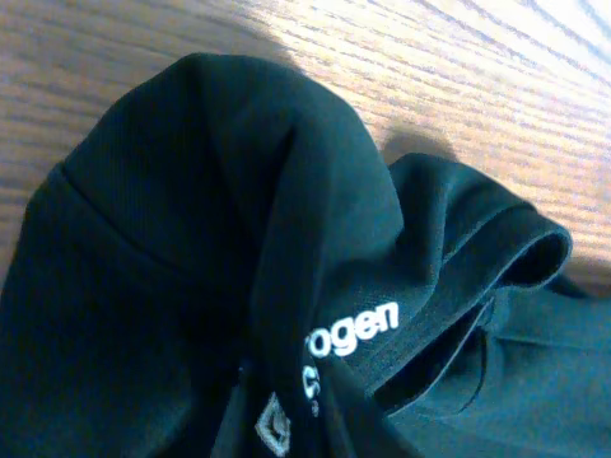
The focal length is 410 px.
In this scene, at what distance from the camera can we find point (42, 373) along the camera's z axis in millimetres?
95

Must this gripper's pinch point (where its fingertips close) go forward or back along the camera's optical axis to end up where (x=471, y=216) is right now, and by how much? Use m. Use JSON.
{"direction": "forward", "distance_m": 0.038}

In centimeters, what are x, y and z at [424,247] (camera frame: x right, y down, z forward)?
(3.3, 0.5, 11.8)

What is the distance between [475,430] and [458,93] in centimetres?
14.2

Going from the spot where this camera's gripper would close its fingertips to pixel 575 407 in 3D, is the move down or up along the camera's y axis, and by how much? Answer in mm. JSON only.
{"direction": "down", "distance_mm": 50}

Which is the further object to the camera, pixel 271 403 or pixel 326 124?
pixel 326 124

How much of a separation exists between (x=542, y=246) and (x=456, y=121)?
0.069 meters

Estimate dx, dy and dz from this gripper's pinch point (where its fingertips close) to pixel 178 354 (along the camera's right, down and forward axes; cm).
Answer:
(-2.4, -0.2, 0.8)

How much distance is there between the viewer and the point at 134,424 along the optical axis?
10.0 centimetres

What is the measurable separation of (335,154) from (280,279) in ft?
0.109

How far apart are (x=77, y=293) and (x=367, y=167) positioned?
0.079 metres

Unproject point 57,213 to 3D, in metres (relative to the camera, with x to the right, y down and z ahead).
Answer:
(-0.060, -0.004, 0.096)

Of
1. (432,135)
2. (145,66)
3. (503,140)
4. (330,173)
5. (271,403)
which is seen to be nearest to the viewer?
(271,403)

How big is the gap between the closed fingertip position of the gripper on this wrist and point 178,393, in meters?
0.026

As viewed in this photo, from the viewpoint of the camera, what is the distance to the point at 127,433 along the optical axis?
10.0 centimetres

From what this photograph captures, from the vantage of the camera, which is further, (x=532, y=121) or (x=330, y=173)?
(x=532, y=121)

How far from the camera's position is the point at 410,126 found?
0.552ft

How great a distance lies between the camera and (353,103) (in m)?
0.155

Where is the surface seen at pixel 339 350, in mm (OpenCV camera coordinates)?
(7, 27, 94)

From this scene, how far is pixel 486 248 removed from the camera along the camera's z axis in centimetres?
12.8

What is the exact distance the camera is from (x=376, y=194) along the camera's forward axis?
110 mm

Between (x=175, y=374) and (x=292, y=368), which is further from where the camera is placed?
(x=175, y=374)

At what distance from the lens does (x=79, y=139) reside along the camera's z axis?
0.109m

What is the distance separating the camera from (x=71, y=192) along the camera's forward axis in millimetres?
95

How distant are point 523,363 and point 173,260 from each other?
0.153 m

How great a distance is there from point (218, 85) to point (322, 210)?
0.125 ft

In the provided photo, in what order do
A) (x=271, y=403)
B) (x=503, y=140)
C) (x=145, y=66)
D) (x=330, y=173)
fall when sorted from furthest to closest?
(x=503, y=140) > (x=145, y=66) > (x=330, y=173) > (x=271, y=403)
